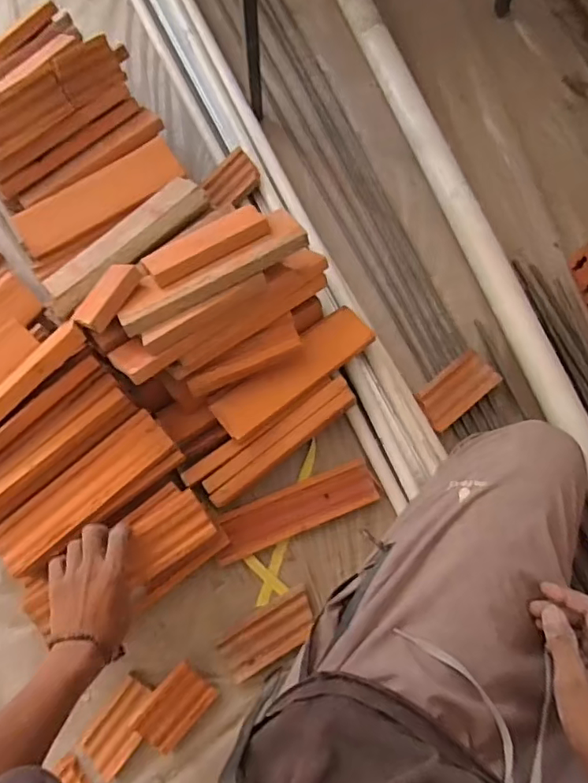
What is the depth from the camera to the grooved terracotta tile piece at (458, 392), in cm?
76.5
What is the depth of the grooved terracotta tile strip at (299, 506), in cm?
75.3
